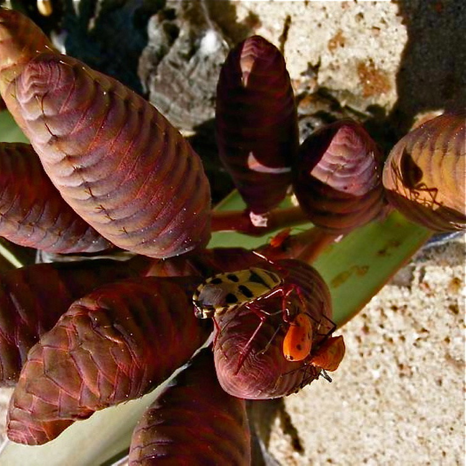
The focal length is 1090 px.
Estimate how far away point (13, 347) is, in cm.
21.1
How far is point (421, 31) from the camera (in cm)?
27.5
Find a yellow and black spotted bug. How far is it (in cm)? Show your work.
Pixel: (233, 291)
Edge pixels: (194, 304), (278, 276)
Apparent size = sqrt((278 - 194)**2 + (304 - 276)**2) = 89 px
True size ~ 1.7 cm
Depth = focal length * true size / apparent size = 1090 * 1.7 / 89 = 20.8 cm
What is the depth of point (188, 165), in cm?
20.8
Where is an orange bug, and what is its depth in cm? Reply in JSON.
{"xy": [298, 338], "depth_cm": 19.8}
